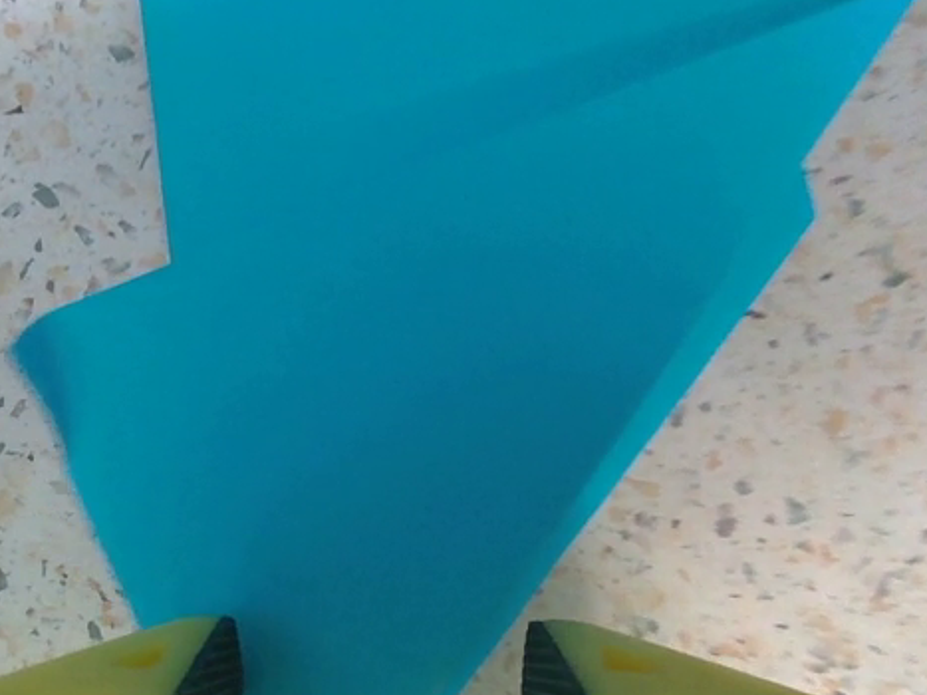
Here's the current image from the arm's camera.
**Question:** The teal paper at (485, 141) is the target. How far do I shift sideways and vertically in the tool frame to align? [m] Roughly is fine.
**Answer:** right: 0.02 meters, up: 0.05 meters

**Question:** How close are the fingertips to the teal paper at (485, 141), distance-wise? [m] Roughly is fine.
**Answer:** ~0.08 meters

